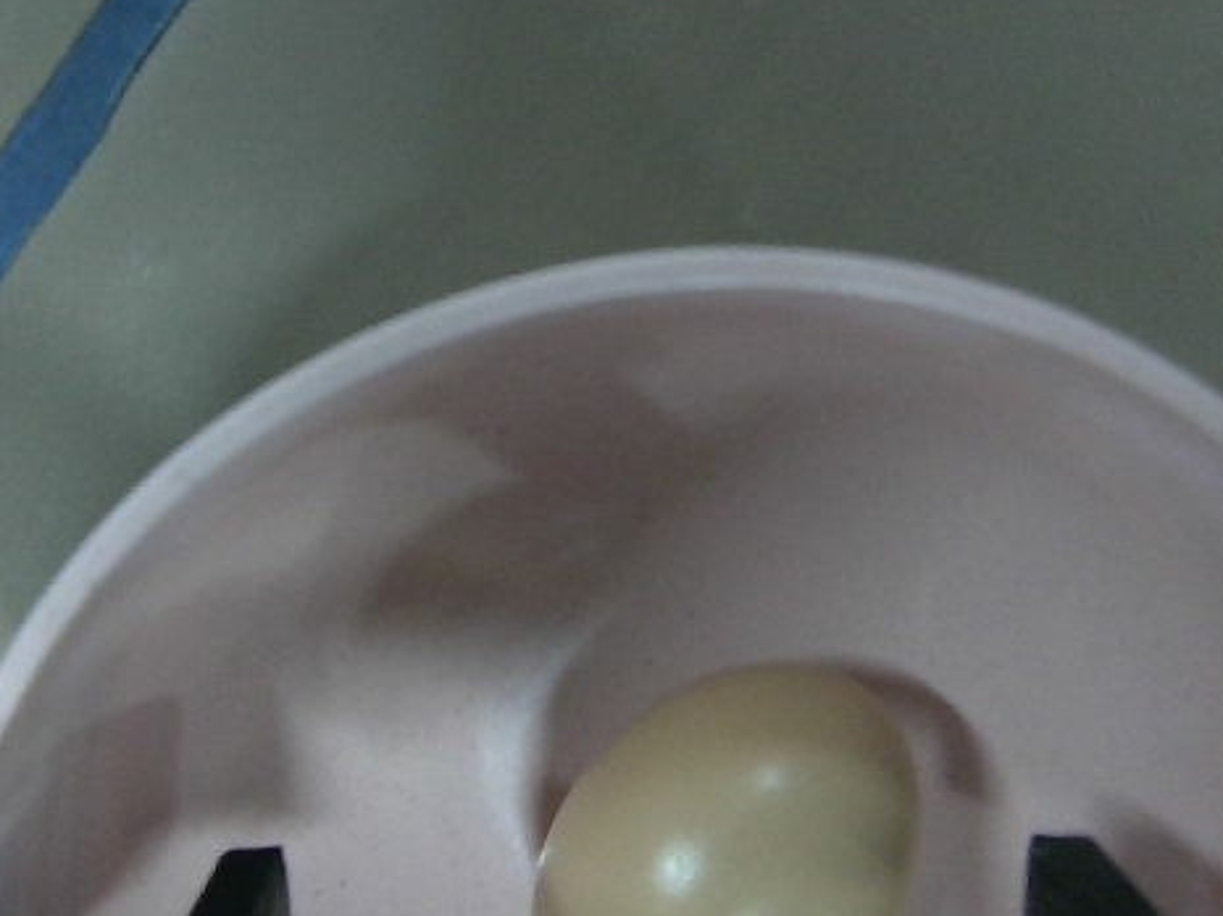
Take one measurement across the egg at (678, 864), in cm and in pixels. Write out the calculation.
Physical size ≈ 4.8 cm
Opposite edges: (540, 864), (911, 864)
Size in the image = 911 - 540 = 371 px
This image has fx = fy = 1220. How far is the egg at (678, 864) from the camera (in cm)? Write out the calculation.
Distance = focal length * physical size / size in the image = 1220 * 4.8 / 371 = 15.8 cm
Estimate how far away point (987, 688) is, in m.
0.168
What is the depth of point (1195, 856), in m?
0.145
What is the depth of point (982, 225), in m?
0.174
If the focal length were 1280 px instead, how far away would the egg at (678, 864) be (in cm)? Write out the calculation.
Distance = focal length * physical size / size in the image = 1280 * 4.8 / 371 = 16.6 cm
